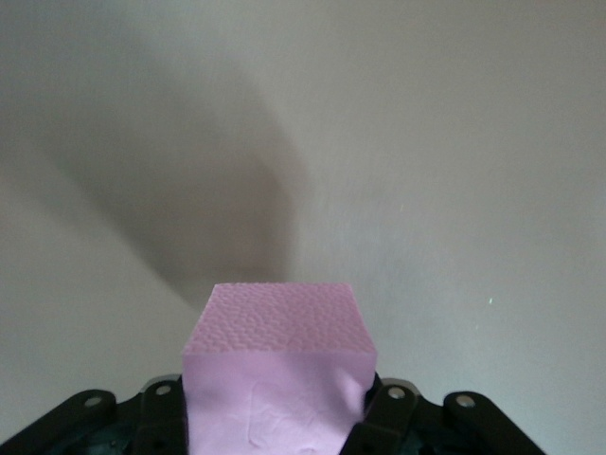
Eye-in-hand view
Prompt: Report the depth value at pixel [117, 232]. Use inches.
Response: About 7.9 inches from the camera.

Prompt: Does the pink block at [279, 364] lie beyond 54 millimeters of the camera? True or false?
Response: true

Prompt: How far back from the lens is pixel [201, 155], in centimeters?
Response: That's 19.2 centimeters.

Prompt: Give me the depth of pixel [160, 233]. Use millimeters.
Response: I'd say 203 millimeters.

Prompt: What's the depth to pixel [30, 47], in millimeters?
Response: Close to 165 millimeters.

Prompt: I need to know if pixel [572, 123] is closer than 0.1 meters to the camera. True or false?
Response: false

